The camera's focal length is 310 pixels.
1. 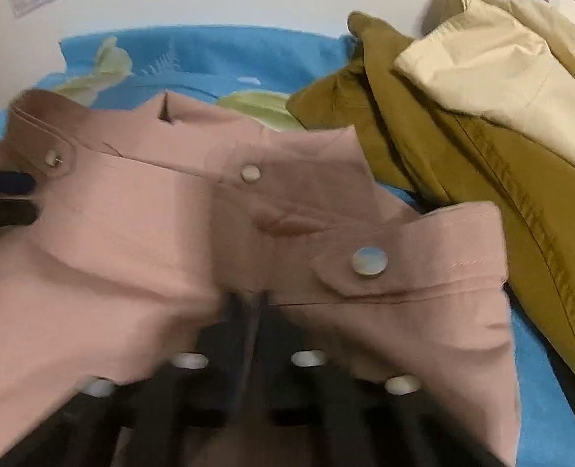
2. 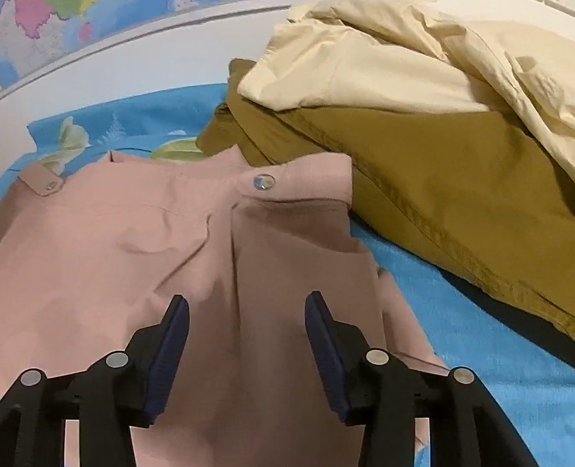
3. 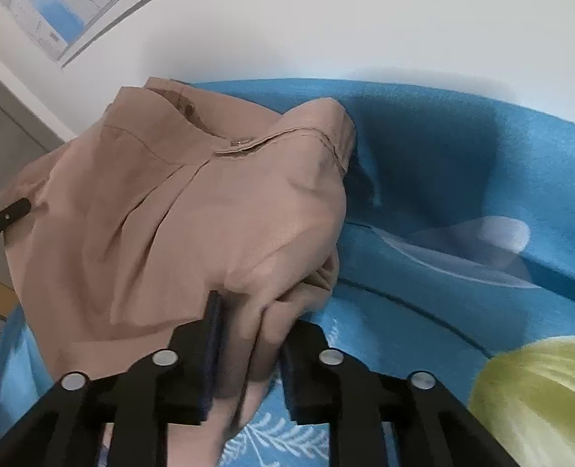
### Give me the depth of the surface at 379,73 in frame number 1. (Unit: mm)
approximately 162 mm

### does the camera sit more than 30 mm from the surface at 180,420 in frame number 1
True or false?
true

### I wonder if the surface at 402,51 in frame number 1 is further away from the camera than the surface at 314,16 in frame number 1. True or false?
false

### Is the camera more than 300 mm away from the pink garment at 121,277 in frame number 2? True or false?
false

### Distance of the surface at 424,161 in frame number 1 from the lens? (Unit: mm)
approximately 160 mm

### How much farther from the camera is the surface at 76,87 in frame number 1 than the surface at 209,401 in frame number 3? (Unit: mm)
252 mm

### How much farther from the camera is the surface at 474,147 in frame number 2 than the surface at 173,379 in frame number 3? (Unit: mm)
74 mm

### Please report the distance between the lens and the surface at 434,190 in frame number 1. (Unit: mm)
approximately 158 mm

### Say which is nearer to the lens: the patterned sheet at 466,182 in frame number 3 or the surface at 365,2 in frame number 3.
the surface at 365,2 in frame number 3

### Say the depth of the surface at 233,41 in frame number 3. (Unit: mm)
approximately 164 mm

